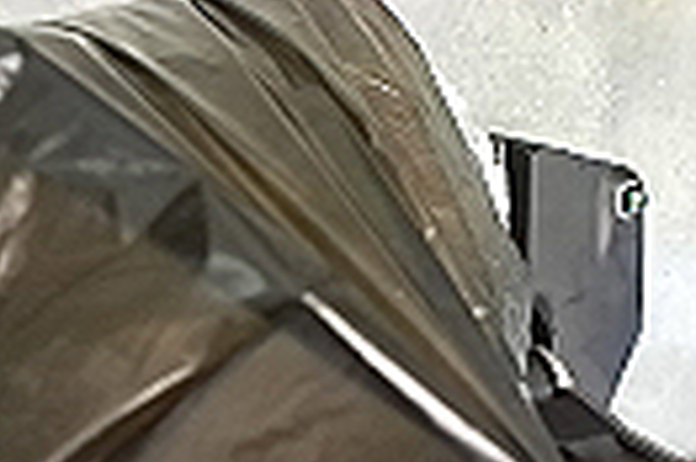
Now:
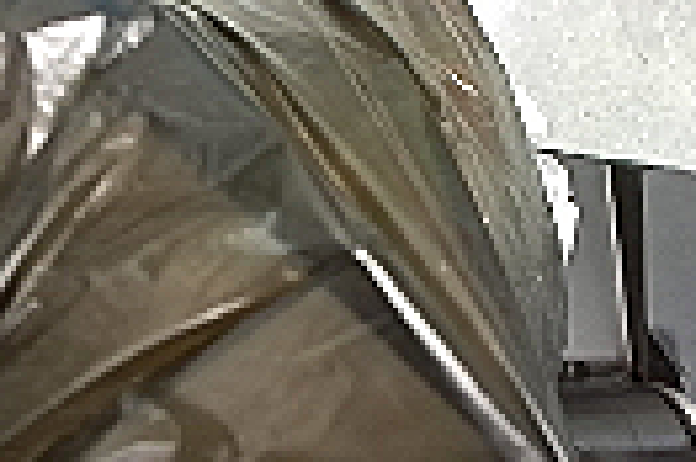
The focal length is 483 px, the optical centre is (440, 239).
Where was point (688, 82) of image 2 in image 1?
[581, 52]
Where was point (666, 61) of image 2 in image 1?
[564, 30]
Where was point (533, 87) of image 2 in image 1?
[440, 50]
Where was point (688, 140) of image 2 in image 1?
[577, 108]
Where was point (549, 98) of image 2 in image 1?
[455, 61]
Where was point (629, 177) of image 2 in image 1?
[520, 157]
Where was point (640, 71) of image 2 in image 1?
[539, 39]
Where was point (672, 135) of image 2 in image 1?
[564, 103]
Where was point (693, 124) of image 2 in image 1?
[583, 93]
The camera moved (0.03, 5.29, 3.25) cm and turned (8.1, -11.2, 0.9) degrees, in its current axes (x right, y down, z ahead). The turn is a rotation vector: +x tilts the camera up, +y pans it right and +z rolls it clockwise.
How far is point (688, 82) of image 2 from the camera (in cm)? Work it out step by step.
Same point in image 1: (581, 52)
Lens distortion: small
Without the rotation = (581, 52) rotated by (-8.1, 11.2, -0.9) degrees = (679, 113)
Disparity in y = 113 − 82 = 31 px
Pixels from centre = 113 − 239 = -126 px
Depth = (focal length × move down − pixels from centre × move ahead) / disparity = (483 × 5.29 − (-126) × 3.25) / 31 = (2555.07 − (-409.5)) / 31 = 2964.57 / 31 = 95.6 cm
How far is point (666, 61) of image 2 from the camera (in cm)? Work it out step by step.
Same point in image 1: (564, 30)
Lens distortion: small
Without the rotation = (564, 30) rotated by (-8.1, 11.2, -0.9) degrees = (659, 93)
Disparity in y = 93 − 61 = 32 px
Pixels from centre = 93 − 239 = -146 px
Depth = (focal length × move down − pixels from centre × move ahead) / disparity = (483 × 5.29 − (-146) × 3.25) / 32 = (2555.07 − (-474.5)) / 32 = 3029.57 / 32 = 94.7 cm
